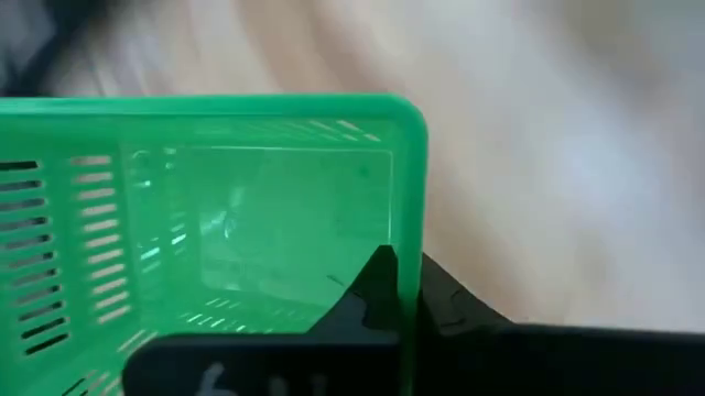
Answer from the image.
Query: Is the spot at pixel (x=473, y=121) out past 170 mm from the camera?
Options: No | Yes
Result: Yes
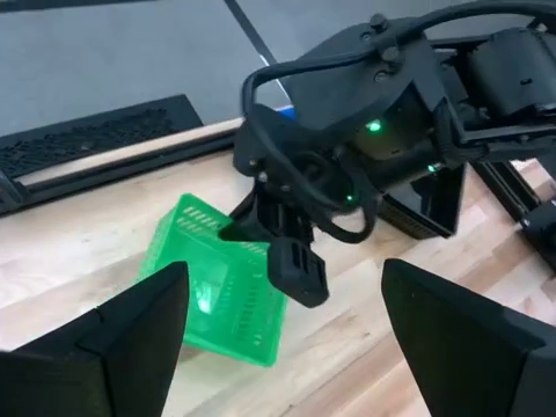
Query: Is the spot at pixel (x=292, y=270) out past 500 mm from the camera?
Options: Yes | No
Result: No
